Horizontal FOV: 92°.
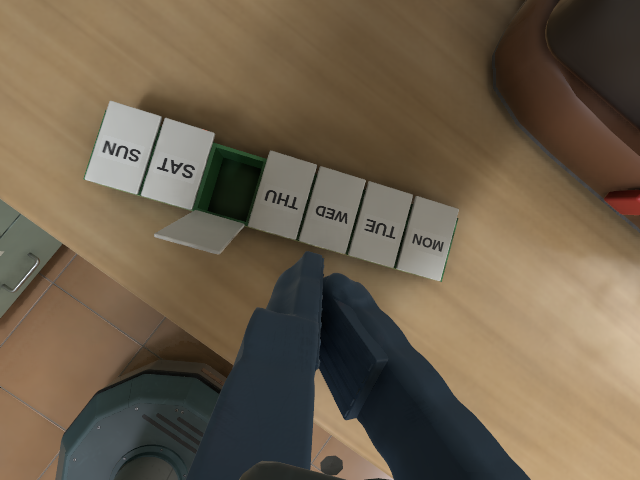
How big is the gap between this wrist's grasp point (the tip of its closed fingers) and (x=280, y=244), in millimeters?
58

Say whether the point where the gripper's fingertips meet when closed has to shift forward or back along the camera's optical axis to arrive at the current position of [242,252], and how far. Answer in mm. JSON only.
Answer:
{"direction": "forward", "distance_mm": 47}

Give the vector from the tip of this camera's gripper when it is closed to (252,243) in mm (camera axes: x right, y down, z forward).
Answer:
(-41, -19, 47)

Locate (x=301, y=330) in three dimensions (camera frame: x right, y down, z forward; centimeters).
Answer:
(-0.5, 2.6, 8.7)

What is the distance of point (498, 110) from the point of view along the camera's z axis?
21.5cm

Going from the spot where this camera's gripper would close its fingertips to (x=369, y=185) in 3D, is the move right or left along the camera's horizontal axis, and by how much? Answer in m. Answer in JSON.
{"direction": "right", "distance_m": 0.031}

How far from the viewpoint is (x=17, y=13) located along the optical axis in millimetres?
186

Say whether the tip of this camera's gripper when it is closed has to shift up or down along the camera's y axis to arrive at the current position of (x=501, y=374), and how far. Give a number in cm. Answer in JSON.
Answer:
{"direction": "down", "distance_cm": 7.0}

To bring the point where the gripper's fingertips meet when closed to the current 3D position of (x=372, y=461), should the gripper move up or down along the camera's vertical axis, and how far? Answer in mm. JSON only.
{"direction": "down", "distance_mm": 123}

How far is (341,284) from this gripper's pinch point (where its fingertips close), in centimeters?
3.2

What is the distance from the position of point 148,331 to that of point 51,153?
3.194ft

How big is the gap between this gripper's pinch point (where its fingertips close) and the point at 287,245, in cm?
5.6

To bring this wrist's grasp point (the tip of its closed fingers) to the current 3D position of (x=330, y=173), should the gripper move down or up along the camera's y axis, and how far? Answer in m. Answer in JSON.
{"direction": "up", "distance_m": 0.060}

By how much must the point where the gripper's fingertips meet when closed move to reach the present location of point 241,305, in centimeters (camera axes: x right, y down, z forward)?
(-4.7, 2.0, 4.6)

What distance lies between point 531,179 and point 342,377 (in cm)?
20.0

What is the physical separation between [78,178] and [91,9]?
0.105 m

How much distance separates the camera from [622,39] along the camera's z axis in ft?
0.467

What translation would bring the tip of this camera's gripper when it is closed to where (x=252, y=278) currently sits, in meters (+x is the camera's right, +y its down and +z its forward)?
(-0.041, 0.003, 0.047)

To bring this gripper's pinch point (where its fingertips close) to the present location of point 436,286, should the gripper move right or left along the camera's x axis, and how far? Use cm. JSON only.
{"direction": "right", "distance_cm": 8.1}

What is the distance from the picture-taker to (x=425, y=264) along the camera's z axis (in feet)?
0.598
